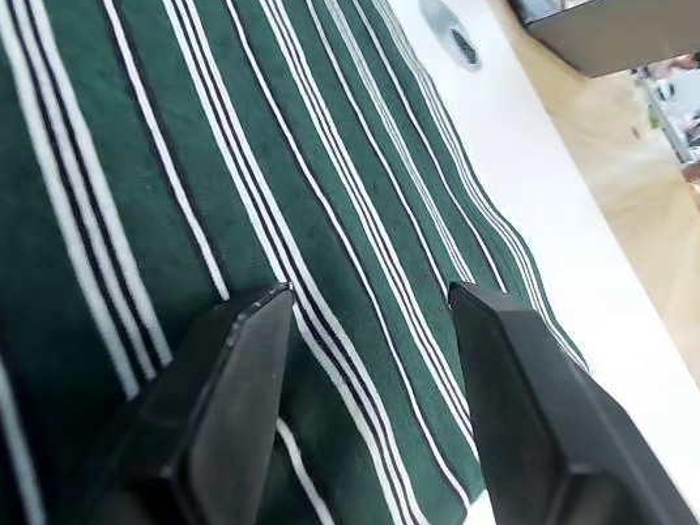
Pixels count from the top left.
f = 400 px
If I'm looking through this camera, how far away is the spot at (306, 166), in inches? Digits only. 5.3
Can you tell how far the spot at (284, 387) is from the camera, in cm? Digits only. 9.8
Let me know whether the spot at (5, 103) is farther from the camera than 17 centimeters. no
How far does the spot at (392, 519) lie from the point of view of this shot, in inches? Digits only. 3.9
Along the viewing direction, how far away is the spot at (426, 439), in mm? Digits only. 117
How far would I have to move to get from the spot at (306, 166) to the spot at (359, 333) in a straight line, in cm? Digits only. 5.9
